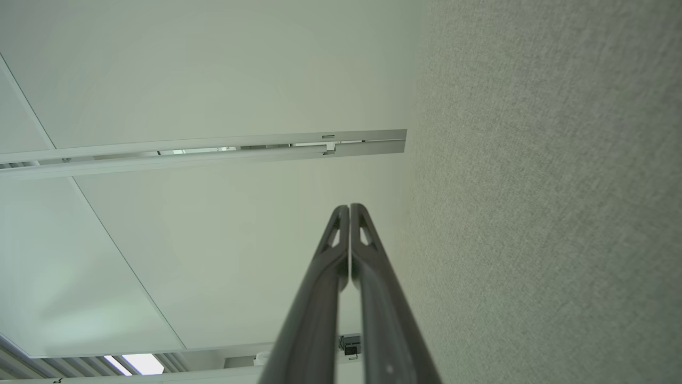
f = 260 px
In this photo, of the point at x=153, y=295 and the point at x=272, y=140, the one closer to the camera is the point at x=272, y=140.
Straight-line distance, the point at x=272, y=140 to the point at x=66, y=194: 68.5 cm.
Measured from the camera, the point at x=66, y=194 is 78.9 cm away.
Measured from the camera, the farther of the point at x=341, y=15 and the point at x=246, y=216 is the point at x=246, y=216.
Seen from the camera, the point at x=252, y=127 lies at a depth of 72.9 cm.
